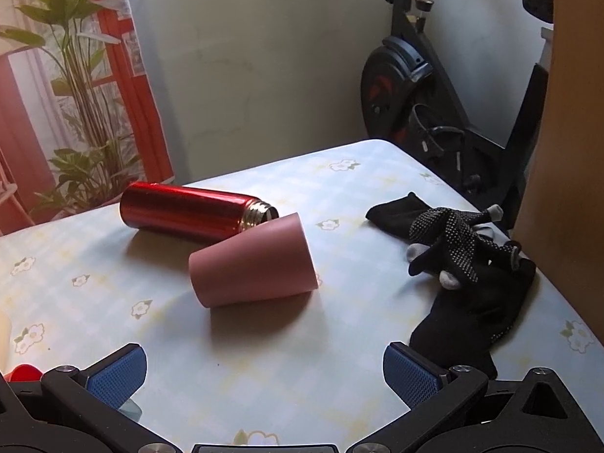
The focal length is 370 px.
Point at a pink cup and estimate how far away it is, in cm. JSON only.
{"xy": [253, 263], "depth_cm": 32.0}
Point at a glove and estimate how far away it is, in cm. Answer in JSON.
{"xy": [468, 271], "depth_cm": 31.5}
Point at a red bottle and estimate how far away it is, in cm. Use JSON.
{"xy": [197, 212], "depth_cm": 40.8}
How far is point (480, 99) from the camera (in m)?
1.060
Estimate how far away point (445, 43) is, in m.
1.120
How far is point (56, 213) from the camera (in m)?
1.031
